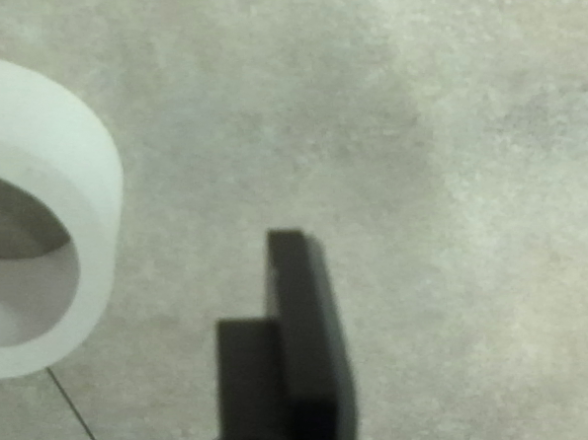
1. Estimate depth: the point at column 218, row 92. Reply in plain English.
The depth of the point at column 218, row 92 is 251 millimeters.
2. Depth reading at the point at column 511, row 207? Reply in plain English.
Measured from the camera, the point at column 511, row 207 is 272 millimeters away.
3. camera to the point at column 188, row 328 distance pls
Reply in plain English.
The point at column 188, row 328 is at a depth of 281 millimeters.
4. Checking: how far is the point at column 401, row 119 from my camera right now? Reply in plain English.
The z-distance from the camera to the point at column 401, row 119 is 258 millimeters.
